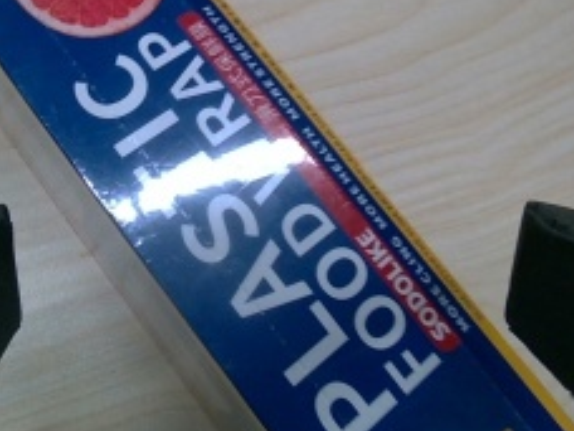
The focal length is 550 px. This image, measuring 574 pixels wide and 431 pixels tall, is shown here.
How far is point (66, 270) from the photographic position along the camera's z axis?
139mm

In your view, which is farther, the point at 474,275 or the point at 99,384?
the point at 474,275

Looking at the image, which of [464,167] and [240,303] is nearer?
[240,303]

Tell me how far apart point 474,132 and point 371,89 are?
0.132 feet

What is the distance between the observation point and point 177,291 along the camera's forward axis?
9.6 cm

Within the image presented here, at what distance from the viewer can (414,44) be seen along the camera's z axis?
0.204m

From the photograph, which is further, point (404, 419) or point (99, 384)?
point (99, 384)

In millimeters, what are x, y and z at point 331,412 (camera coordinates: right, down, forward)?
(7, 35, 100)

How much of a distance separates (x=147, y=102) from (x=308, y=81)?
3.54 inches

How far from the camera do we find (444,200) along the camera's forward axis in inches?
7.40

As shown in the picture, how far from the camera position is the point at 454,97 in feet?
0.665

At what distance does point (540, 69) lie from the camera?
0.221 meters

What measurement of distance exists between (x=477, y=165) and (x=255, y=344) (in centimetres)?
12.7

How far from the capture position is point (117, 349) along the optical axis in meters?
0.139

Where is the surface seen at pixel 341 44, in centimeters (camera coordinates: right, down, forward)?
(1.8, -6.0, 19.2)

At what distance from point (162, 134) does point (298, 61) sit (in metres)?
0.093

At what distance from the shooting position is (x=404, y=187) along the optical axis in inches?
7.25

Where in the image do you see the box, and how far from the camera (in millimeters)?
(230, 177), 104 millimeters
